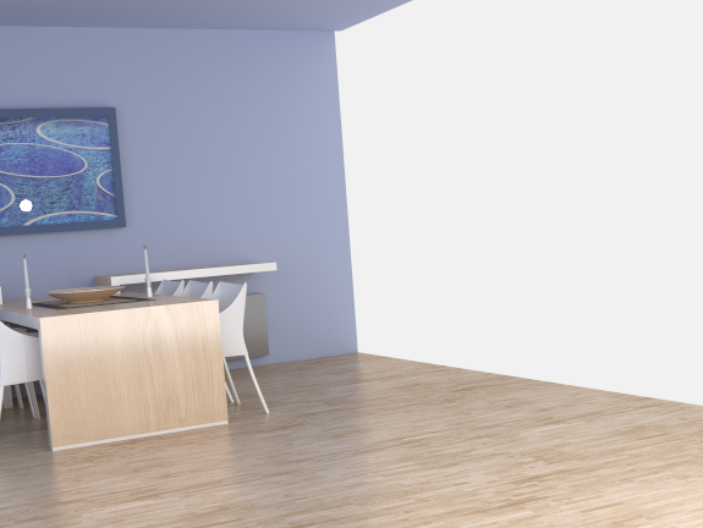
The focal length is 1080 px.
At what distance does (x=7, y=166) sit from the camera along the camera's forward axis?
7.85m

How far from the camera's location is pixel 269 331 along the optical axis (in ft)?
29.0

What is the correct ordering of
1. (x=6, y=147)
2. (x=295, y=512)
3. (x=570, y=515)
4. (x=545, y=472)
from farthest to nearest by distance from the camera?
(x=6, y=147) → (x=545, y=472) → (x=295, y=512) → (x=570, y=515)

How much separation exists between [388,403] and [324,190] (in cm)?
301

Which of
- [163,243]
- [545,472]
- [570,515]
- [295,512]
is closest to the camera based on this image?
[570,515]

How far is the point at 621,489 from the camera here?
13.6ft

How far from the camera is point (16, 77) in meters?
7.95

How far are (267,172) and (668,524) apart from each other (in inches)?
226

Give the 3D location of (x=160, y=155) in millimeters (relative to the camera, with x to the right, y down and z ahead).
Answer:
(-1477, -835, 8440)

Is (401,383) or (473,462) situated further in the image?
(401,383)

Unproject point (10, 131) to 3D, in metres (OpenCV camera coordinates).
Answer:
(-2.46, -0.95, 7.86)

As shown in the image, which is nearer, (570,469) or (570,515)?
(570,515)

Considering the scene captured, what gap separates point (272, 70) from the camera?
8.86 metres

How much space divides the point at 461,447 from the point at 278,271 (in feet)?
13.3

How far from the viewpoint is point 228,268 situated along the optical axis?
8.20 m

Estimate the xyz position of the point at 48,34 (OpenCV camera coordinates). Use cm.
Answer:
(-223, -168, 805)

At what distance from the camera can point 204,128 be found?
339 inches

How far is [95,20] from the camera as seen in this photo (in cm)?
795

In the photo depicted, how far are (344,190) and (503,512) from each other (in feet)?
18.0

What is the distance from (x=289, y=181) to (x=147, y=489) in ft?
15.0

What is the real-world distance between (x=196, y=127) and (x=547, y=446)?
4.59 metres

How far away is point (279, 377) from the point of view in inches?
316

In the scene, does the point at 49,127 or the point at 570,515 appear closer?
the point at 570,515
